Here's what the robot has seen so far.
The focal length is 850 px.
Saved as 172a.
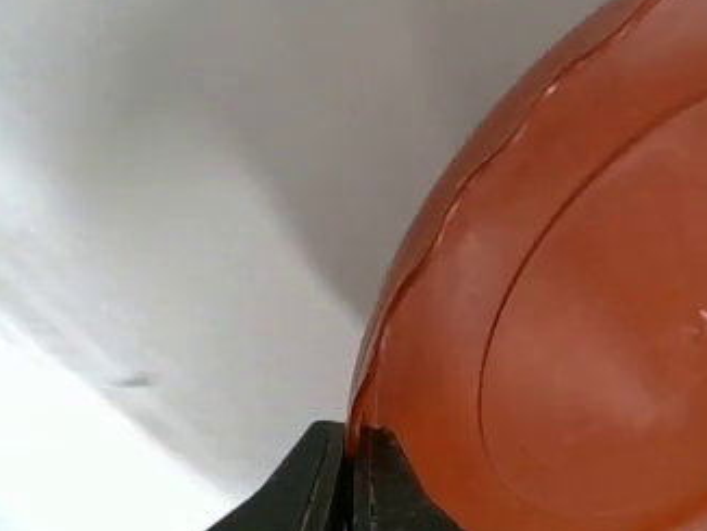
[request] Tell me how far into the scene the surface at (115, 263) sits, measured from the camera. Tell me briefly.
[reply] It's 189mm away.
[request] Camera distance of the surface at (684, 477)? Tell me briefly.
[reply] Somewhere near 184mm.
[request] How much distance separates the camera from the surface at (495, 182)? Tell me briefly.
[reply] Depth: 130mm.
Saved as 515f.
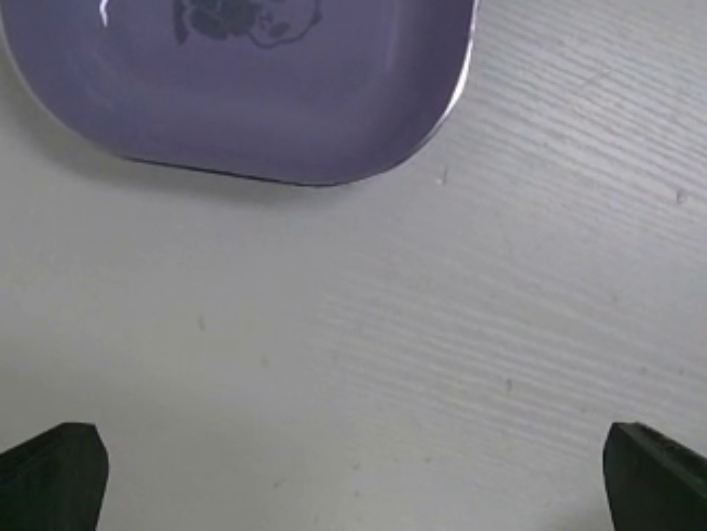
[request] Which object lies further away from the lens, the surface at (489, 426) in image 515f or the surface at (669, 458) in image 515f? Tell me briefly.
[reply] I'd go with the surface at (489, 426) in image 515f.
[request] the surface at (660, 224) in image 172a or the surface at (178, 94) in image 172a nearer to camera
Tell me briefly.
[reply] The surface at (660, 224) in image 172a, I think.
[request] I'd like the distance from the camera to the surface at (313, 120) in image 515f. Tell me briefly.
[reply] About 298mm from the camera.
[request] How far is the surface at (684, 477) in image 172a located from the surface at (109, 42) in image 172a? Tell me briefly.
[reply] roughly 152mm
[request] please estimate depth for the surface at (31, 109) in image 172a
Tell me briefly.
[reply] Looks like 171mm.
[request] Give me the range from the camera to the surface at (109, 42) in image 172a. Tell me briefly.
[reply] Roughly 172mm.
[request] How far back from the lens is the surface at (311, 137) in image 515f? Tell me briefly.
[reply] 298mm or so.
